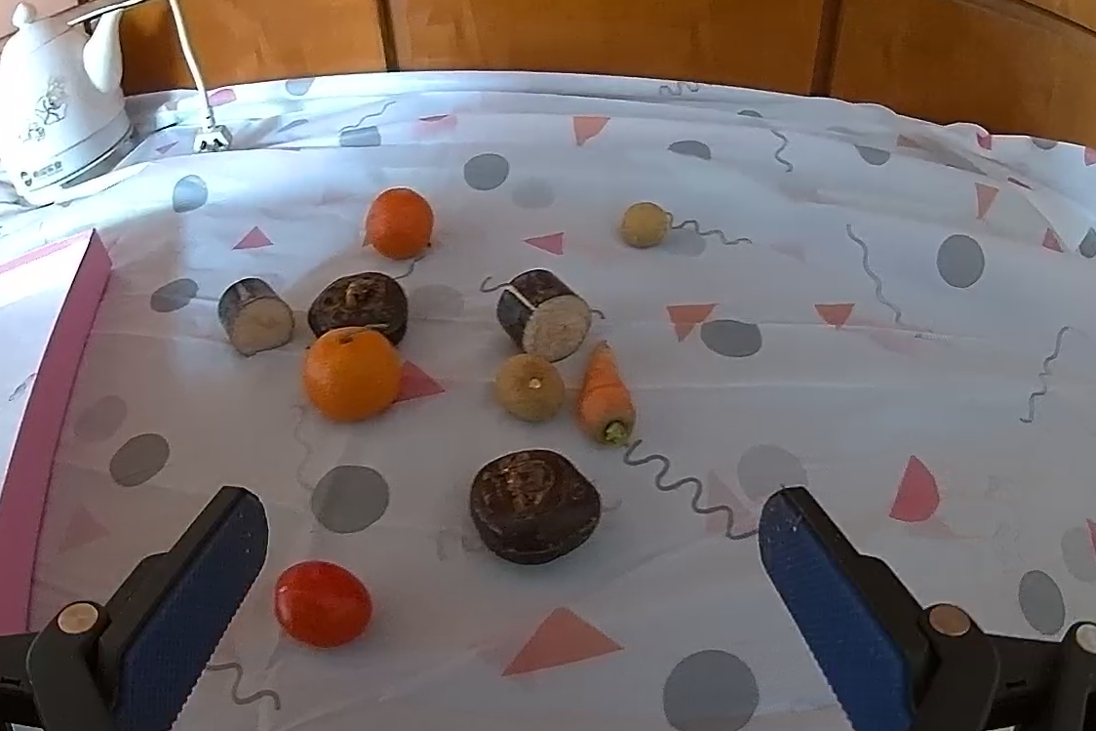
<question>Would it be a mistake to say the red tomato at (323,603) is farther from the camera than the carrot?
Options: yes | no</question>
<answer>yes</answer>
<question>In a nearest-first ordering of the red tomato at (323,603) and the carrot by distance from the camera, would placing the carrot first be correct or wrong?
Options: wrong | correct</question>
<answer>wrong</answer>
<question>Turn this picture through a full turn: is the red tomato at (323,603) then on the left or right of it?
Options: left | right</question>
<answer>left</answer>
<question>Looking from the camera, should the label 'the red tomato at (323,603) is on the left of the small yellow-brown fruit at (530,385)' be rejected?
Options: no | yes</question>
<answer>no</answer>
